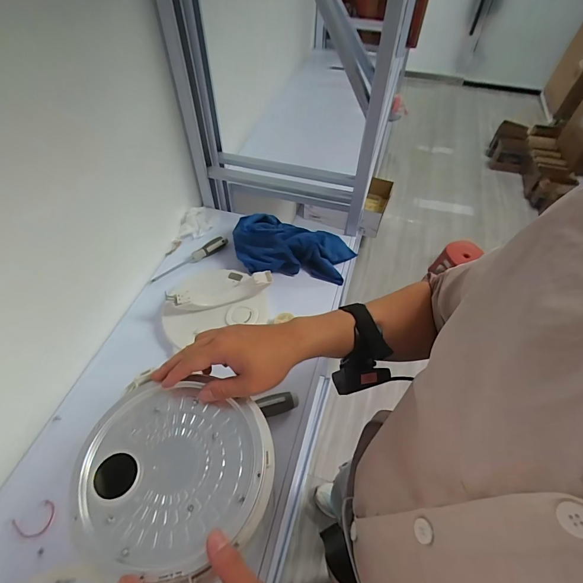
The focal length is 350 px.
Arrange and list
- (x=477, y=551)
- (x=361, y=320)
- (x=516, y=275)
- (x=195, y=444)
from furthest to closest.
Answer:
(x=361, y=320)
(x=195, y=444)
(x=516, y=275)
(x=477, y=551)

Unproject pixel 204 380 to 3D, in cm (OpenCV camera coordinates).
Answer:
(-10.2, 10.5, 41.1)

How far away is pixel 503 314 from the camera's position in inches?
10.16

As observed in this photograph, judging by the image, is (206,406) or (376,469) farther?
(206,406)

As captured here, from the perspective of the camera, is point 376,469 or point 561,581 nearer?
point 561,581

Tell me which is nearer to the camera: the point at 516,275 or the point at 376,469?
the point at 516,275

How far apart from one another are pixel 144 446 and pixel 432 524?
0.283m

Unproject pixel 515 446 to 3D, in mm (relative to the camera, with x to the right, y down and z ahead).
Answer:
(129, 89, 200)

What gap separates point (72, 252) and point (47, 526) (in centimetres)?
55.7

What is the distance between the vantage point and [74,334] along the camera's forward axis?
85.4 centimetres

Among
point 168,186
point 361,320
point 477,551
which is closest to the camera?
point 477,551

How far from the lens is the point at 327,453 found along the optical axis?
1392 millimetres

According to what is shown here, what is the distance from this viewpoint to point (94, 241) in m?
0.820

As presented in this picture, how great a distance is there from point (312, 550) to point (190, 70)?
5.090ft

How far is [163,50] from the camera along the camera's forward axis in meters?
0.649

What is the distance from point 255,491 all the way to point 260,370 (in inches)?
4.57

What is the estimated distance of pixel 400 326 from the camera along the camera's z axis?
0.441 m

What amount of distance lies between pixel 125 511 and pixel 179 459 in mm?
63

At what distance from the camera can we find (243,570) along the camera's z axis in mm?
289

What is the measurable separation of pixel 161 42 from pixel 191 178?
283 mm

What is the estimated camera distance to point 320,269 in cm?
77.0

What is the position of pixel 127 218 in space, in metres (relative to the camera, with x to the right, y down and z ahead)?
(-0.389, -0.173, 0.827)

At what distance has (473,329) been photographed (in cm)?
27.7
